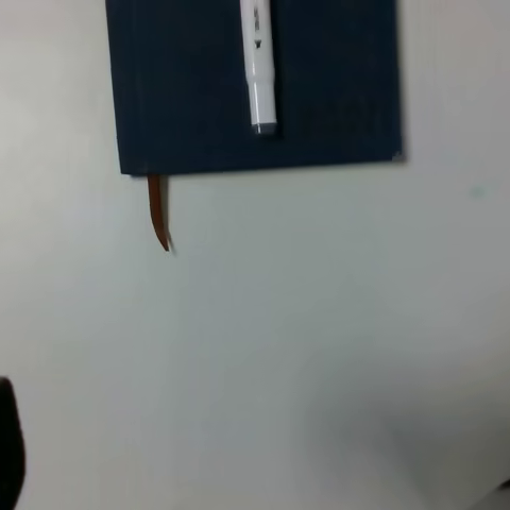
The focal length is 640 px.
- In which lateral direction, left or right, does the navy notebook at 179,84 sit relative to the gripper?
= left
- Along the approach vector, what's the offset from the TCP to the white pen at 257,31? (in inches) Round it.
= 10
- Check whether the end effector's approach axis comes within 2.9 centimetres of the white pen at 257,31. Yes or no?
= No
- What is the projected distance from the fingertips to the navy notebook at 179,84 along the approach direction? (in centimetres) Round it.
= 26
